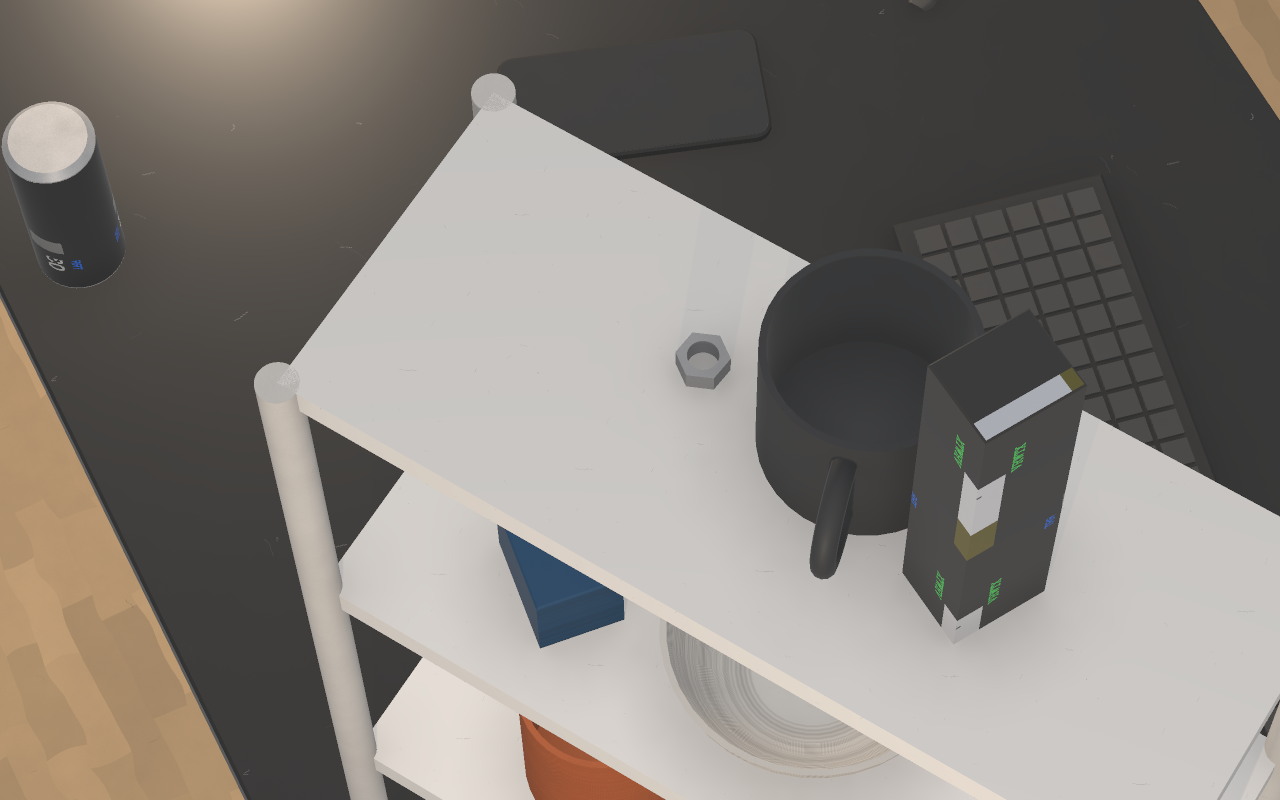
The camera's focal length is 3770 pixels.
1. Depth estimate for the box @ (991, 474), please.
The range from the camera to the box @ (991, 474) is 1.32m.
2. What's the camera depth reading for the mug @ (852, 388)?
The z-distance from the camera to the mug @ (852, 388) is 1.50m.
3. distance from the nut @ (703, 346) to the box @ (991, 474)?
The nut @ (703, 346) and the box @ (991, 474) sit about 0.21m from each other.
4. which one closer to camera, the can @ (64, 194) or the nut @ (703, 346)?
Looking at the can @ (64, 194) and the nut @ (703, 346), the camera sits closer to the nut.
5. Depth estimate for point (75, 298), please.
As far as I can tell, point (75, 298) is 2.23m from the camera.
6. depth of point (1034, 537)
The range from the camera to point (1034, 537) is 1.40m.
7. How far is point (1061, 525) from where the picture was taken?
The camera's distance to point (1061, 525) comes out to 1.47m.
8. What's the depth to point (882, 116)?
The picture puts point (882, 116) at a depth of 2.28m.
